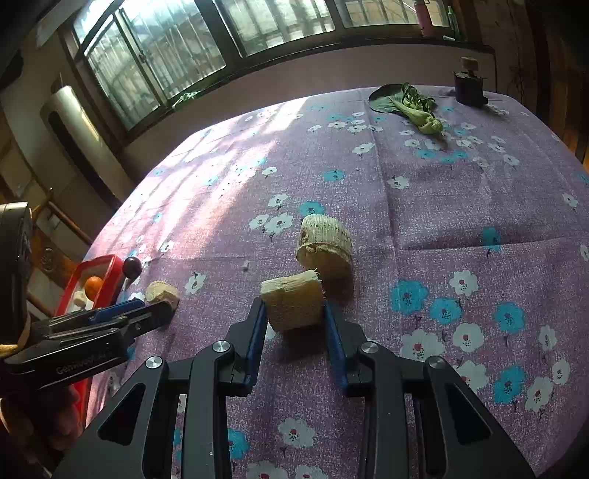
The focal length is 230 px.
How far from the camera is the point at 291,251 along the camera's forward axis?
173mm

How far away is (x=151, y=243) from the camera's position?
0.267 meters

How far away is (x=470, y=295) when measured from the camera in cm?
10.3

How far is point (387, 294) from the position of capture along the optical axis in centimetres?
12.6

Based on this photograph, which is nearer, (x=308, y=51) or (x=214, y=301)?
(x=214, y=301)

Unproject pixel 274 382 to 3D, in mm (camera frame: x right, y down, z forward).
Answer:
(-10, 79, 114)

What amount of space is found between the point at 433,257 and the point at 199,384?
0.481 feet

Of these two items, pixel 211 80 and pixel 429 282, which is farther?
pixel 211 80

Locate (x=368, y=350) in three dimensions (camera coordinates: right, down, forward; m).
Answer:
(0.027, 0.038, 0.072)

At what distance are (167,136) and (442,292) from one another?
1.712 meters

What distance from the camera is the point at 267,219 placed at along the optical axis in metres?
0.207

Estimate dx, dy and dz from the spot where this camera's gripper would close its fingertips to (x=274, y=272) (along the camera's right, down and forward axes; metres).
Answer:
(-0.014, -0.017, 0.036)

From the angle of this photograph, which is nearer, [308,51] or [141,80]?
[308,51]

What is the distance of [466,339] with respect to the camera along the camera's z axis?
0.090m

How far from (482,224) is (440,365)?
0.416ft

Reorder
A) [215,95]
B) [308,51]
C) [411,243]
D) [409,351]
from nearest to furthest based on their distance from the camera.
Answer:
[409,351], [411,243], [308,51], [215,95]

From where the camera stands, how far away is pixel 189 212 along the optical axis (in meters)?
0.275

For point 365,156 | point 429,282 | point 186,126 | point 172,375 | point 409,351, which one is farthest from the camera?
point 186,126

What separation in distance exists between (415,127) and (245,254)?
0.262 m

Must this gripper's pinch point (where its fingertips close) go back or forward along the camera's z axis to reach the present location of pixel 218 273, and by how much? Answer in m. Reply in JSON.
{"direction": "forward", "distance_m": 0.055}

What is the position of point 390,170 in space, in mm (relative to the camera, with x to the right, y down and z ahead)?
(95, -73, 196)

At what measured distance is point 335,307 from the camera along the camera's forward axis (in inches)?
4.16

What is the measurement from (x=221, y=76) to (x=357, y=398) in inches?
59.28

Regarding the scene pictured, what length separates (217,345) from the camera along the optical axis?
0.076m

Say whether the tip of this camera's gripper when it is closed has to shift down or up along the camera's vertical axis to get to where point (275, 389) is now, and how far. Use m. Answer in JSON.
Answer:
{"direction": "down", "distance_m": 0.046}

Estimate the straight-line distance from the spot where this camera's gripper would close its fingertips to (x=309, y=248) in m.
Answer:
0.036

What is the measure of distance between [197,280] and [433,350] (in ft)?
0.614
